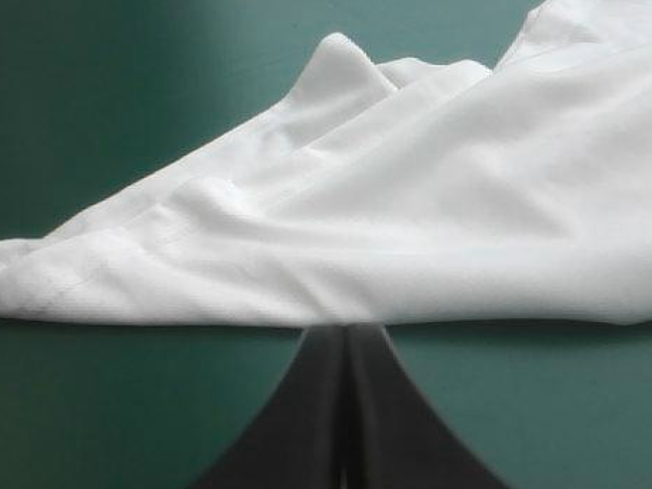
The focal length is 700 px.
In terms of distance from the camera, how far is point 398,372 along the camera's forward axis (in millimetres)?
99

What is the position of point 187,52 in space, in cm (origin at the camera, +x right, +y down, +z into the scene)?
(-7.8, -10.8, 39.0)

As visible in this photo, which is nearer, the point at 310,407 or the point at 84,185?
the point at 310,407

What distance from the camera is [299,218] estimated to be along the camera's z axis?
293 millimetres

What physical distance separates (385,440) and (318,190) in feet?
0.729

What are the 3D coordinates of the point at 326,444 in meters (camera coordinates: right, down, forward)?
(0.000, 0.023, 0.082)

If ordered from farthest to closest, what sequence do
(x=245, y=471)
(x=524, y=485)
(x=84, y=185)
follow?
(x=84, y=185)
(x=524, y=485)
(x=245, y=471)

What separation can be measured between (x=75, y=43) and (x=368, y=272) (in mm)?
246

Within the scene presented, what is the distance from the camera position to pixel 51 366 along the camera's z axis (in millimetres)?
255

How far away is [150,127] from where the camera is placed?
0.346m

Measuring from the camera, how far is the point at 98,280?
276 mm

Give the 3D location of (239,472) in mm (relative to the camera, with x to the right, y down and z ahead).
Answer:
(-9, 24, 76)

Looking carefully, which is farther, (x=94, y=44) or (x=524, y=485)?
(x=94, y=44)

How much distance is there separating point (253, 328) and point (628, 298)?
0.139 metres

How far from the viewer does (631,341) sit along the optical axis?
0.249m

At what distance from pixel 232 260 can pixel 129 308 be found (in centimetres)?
4.2

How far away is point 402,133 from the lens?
0.324 m

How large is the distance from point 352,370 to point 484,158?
23.4 cm

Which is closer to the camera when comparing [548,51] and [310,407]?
[310,407]

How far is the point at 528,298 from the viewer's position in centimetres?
26.1

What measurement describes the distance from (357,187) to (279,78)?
0.102m

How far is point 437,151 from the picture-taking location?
0.317 meters

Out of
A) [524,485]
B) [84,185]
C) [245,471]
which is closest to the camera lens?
[245,471]
